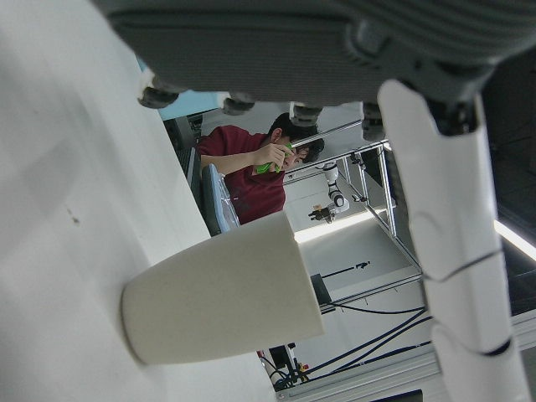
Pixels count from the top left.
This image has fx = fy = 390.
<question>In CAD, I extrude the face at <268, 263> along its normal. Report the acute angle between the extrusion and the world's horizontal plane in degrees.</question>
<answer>4 deg</answer>
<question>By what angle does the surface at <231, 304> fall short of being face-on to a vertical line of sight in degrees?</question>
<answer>82 deg</answer>
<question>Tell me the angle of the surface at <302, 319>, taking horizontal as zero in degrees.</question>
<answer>86 deg</answer>
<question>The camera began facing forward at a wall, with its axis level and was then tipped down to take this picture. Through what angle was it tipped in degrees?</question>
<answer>1 deg</answer>
